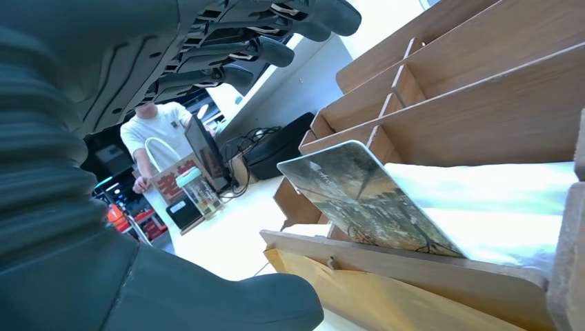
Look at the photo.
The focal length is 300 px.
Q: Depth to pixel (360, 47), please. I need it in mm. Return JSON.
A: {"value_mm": 473}
